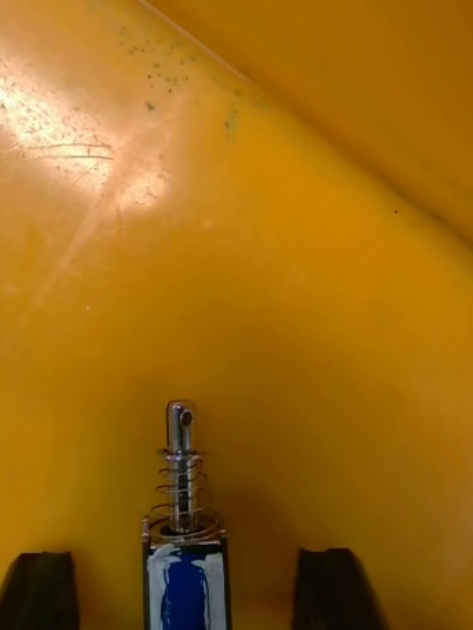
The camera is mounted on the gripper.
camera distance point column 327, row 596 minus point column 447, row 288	-2.5 centimetres
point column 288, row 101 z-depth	10.5 centimetres
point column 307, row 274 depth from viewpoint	10.9 centimetres
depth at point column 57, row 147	10.0 centimetres
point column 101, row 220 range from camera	10.2 centimetres
